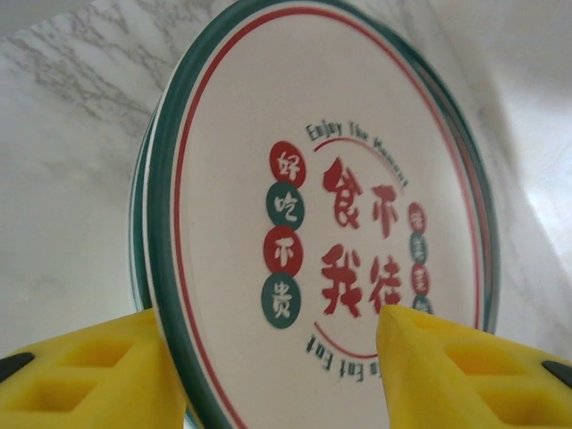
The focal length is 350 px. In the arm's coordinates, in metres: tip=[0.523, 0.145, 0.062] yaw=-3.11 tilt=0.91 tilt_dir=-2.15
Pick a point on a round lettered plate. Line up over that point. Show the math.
Round lettered plate: pixel (357, 179)
Spot straight below the gripper: (259, 316)
Error right in the image ≈ 0.052 m
Error up in the image ≈ 0.054 m
Image right, in the arm's axes = (cos(yaw), sin(yaw)) = (cos(-3.11), sin(-3.11)) = (-1.000, -0.032)
Image up, in the arm's axes = (-sin(yaw), cos(yaw)) = (0.032, -1.000)
Move = error right × image right + error up × image up = 0.052 × (-1.000, -0.032) + 0.054 × (0.032, -1.000) = (-0.050, -0.056) m
Goal = tip + move = (0.523, 0.145) + (-0.050, -0.056) = (0.473, 0.089) m
Length of the move = √((-0.050)² + (-0.056)²) = 0.075 m
Lined up to begin with (within 0.02 m)? 0.075 ≥ 0.02, so no
